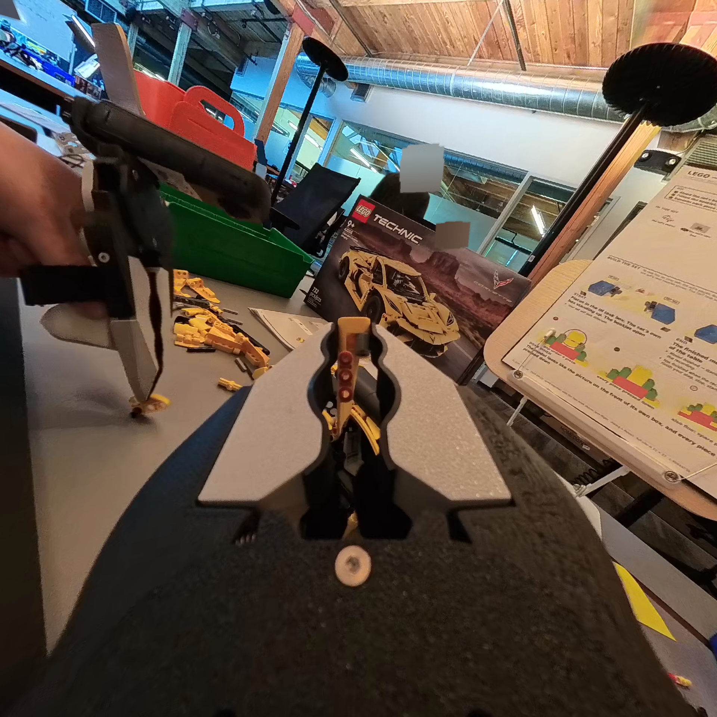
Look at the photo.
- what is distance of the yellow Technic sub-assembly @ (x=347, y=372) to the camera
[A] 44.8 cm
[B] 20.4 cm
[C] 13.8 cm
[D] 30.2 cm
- [C] 13.8 cm
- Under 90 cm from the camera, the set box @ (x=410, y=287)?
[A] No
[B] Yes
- [B] Yes
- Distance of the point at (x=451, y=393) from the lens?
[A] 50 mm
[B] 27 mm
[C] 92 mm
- [C] 92 mm
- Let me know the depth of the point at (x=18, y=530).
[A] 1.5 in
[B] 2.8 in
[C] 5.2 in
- [C] 5.2 in
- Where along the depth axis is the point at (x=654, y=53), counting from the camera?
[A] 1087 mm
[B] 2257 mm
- [A] 1087 mm
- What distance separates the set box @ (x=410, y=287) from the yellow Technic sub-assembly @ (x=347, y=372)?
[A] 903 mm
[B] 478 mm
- [B] 478 mm
